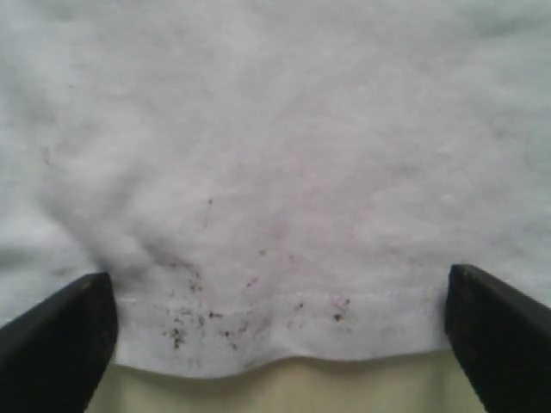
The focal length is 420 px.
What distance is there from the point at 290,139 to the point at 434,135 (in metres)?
0.042

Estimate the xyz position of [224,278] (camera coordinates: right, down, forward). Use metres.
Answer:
(-0.014, 0.025, 0.118)

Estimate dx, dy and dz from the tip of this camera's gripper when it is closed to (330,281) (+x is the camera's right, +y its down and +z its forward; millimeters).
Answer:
(15, -4, 5)

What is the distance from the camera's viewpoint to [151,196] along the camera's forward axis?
11.7cm

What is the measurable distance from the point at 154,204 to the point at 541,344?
0.310 feet

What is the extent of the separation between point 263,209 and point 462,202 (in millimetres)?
59

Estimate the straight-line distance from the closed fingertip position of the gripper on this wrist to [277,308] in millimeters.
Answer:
5

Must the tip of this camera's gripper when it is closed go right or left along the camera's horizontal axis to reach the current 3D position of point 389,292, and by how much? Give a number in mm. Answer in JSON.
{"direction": "right", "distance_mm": 32}

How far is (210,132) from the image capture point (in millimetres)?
120

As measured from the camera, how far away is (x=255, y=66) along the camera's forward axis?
0.118 metres

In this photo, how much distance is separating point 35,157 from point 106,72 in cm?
3.0

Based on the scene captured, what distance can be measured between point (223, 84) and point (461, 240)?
8.2cm

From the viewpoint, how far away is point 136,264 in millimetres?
118

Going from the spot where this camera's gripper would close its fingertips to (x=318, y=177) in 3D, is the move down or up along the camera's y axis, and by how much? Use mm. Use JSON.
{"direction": "up", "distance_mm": 35}

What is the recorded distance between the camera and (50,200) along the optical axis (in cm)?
11.5

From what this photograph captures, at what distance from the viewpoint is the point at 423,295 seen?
12.4 centimetres

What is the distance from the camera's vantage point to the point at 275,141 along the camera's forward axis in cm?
12.2

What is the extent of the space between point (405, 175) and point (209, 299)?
6.7 centimetres

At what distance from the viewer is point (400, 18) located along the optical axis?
0.394ft

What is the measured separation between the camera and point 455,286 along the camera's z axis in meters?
0.114

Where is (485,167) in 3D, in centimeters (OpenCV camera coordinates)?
(6.2, -0.6, 12.6)

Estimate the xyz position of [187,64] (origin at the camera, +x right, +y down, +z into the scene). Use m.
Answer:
(-0.024, -0.034, 0.118)
